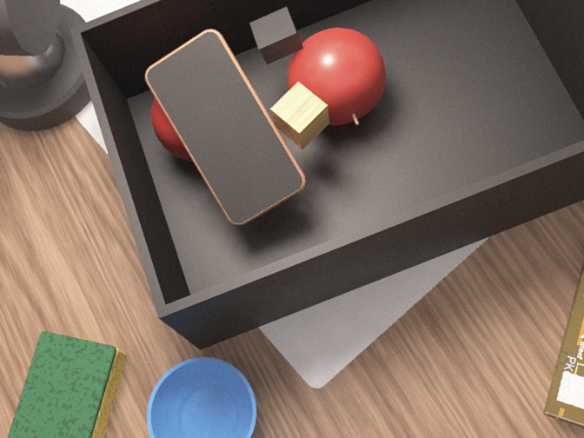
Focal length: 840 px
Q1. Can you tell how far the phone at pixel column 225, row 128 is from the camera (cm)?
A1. 67.4 cm

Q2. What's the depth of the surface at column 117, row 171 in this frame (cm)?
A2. 63.2 cm

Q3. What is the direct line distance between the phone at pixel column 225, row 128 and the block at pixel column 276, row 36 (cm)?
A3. 8.6 cm

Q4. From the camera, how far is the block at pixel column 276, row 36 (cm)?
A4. 68.1 cm

